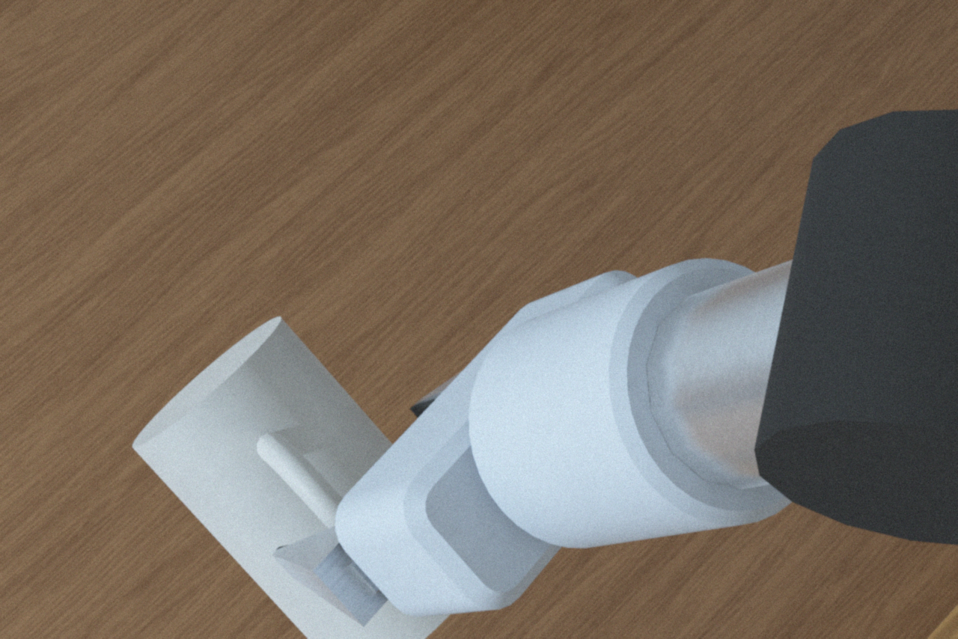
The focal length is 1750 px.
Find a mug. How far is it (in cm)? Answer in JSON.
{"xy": [265, 451], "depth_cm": 57.4}
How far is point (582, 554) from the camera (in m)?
1.559
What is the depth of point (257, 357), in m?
0.594
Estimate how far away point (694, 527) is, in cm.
41.6
